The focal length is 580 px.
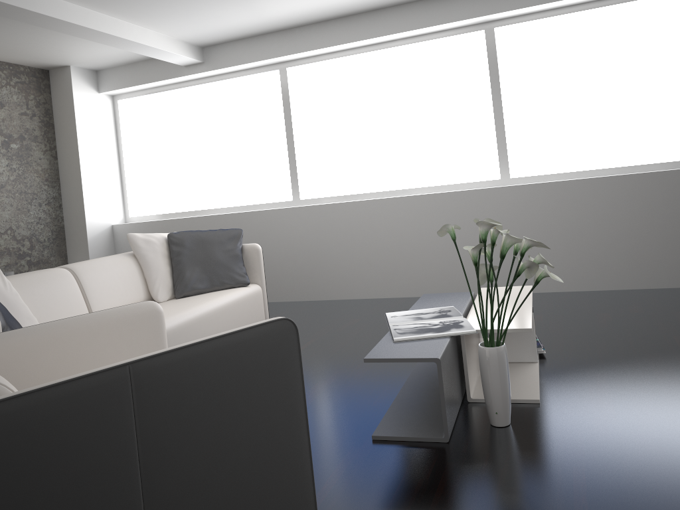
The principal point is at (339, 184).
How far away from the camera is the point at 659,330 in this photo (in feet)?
10.8

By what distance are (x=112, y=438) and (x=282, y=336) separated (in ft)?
1.53

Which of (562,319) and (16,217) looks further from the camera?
(16,217)

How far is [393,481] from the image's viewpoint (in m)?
1.93

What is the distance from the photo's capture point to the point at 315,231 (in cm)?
533

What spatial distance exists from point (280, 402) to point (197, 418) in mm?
239

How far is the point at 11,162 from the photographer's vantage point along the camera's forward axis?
17.8ft

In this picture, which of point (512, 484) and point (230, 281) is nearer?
point (512, 484)

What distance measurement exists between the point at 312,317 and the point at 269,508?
3205 millimetres

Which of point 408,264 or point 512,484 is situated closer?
point 512,484

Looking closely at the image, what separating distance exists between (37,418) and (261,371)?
1.68 ft

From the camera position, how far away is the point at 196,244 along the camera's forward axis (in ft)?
13.4

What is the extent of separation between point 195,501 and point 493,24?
14.7 feet

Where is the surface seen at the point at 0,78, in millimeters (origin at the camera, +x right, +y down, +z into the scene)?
(-3136, -986, 5398)

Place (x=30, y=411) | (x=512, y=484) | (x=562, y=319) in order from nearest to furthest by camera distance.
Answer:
1. (x=30, y=411)
2. (x=512, y=484)
3. (x=562, y=319)

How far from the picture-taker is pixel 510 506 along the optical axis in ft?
5.60

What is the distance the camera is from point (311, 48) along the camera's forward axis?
5294mm

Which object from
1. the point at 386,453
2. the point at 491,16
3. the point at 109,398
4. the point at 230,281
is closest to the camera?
the point at 109,398

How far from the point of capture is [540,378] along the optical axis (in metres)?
2.74

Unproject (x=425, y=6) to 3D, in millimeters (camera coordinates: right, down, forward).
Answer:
(723, -1501, 4916)

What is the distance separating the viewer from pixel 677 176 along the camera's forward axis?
4.30 meters

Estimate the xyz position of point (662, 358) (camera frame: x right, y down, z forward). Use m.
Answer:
(1.56, 0.84, 2.83)

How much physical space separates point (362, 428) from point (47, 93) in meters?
5.02
